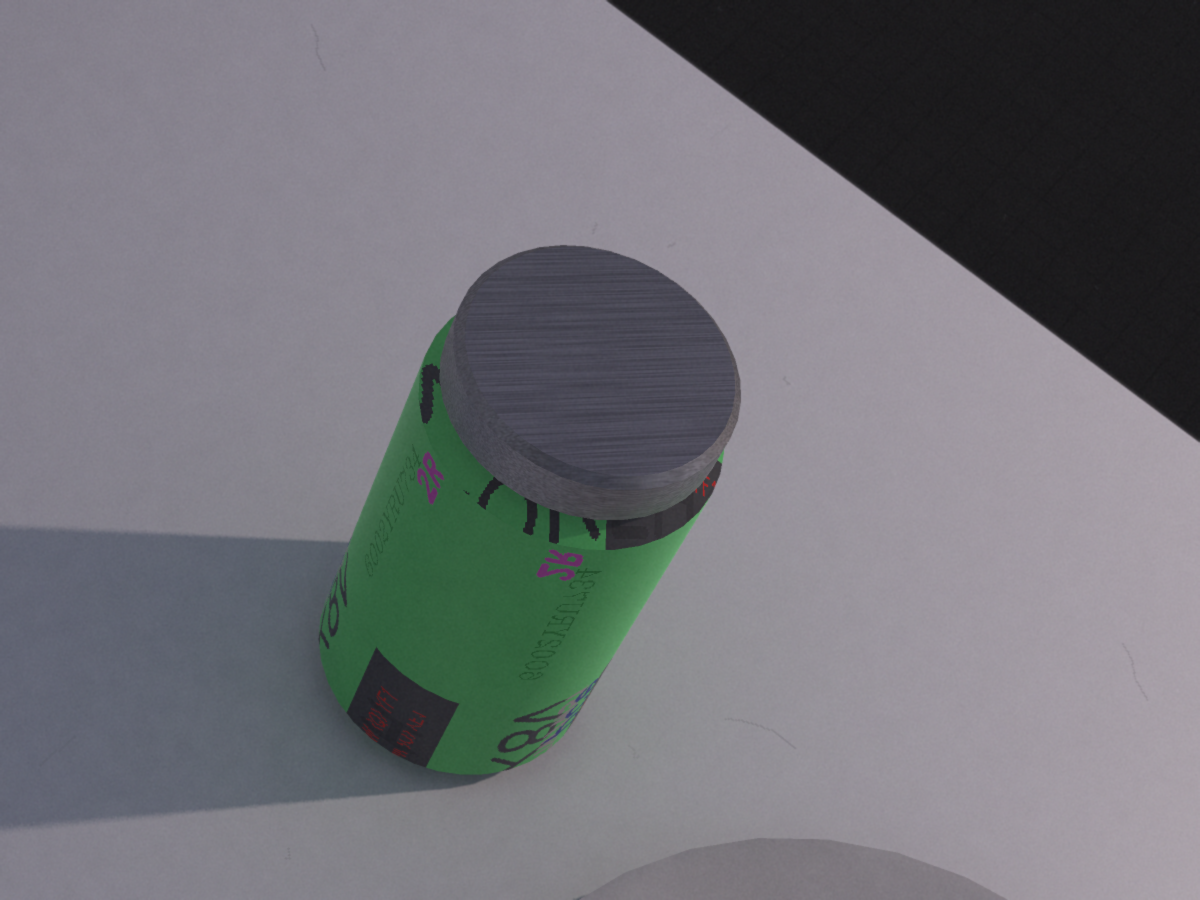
* **the jar at (527, 506) depth from viewpoint (metres):** 0.48
* **sensor-to-pixel (1058, 73) distance (metres):** 1.98
* **pixel (412, 615) camera depth (metres):** 0.52
* **real distance pixel (412, 615) to pixel (647, 476) (metres):** 0.07
* **pixel (571, 514) distance from lens (metres):** 0.48
* **distance pixel (700, 313) to the jar at (527, 506) (metres):** 0.06
* **pixel (668, 301) depth value (metres):** 0.50
* **pixel (571, 514) ↔ pixel (668, 301) distance (metres):** 0.05
